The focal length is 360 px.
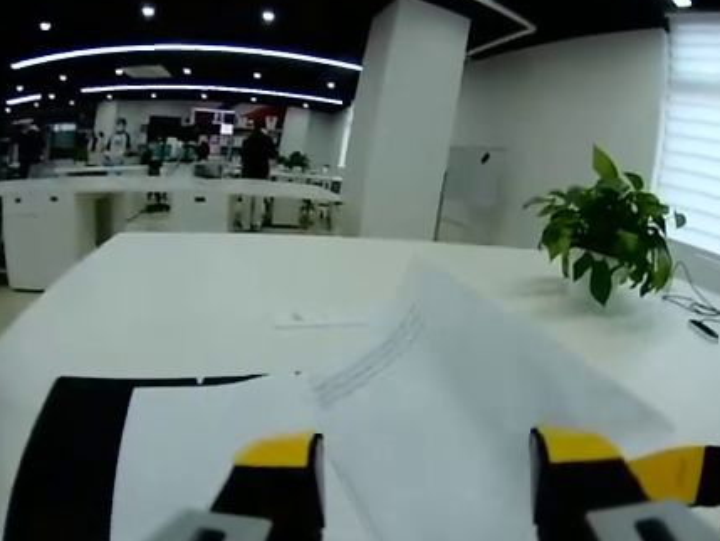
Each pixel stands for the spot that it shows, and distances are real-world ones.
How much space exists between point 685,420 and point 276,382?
1.647ft

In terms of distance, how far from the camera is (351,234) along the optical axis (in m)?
2.989

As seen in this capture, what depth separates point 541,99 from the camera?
269.4cm

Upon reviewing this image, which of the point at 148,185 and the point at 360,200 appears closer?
the point at 148,185

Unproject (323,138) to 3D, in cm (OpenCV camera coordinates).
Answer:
(-79.4, -256.6, 660.6)

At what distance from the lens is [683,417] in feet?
0.917

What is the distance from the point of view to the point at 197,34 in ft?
12.375

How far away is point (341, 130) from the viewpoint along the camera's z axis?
6.364 meters

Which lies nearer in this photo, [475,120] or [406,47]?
[406,47]

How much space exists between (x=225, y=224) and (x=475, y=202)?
2.315 m

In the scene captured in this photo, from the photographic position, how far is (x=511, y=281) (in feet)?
2.742

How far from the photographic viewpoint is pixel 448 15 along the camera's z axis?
2483 millimetres

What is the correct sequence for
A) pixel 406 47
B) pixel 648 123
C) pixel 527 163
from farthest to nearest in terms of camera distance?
pixel 527 163 → pixel 406 47 → pixel 648 123

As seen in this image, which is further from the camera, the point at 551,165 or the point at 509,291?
the point at 551,165

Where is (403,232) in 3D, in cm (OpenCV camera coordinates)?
(37.4, -32.7, 302.7)

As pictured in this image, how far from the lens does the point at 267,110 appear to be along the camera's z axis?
6.416 m

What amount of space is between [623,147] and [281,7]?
3.911m

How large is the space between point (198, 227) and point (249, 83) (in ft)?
16.792

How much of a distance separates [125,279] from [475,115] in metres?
3.901

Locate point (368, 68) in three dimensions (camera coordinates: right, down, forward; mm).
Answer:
(5, -1845, 2866)

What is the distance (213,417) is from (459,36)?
3.331 meters

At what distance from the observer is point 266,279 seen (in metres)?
0.657

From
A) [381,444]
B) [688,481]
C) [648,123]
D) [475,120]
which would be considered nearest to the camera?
[688,481]
